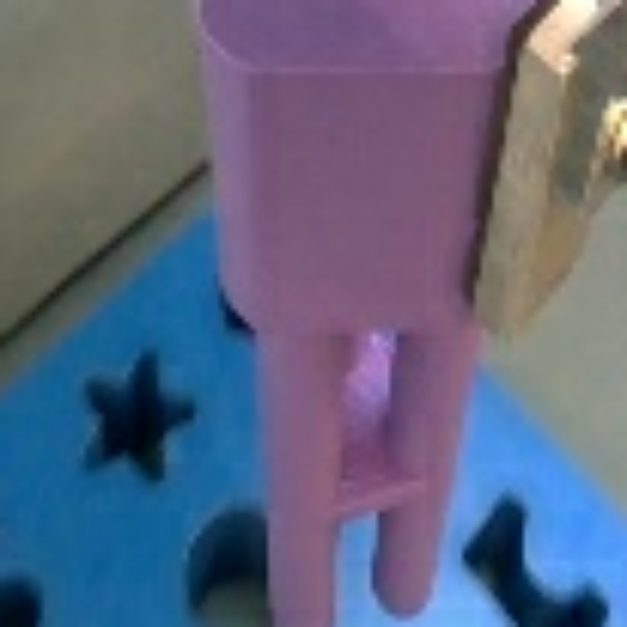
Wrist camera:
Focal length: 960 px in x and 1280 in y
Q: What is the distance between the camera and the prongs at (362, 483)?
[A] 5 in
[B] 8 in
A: B
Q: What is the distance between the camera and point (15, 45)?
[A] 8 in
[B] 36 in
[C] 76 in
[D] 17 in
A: D
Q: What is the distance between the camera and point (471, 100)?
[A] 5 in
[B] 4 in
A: A
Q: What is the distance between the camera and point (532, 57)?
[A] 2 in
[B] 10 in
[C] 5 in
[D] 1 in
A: C
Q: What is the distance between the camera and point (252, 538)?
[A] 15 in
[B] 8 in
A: A
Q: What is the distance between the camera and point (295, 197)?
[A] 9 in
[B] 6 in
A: B
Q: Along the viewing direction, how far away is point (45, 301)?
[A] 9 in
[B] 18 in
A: B
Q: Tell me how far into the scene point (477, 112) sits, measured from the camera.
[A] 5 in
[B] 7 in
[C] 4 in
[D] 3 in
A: A
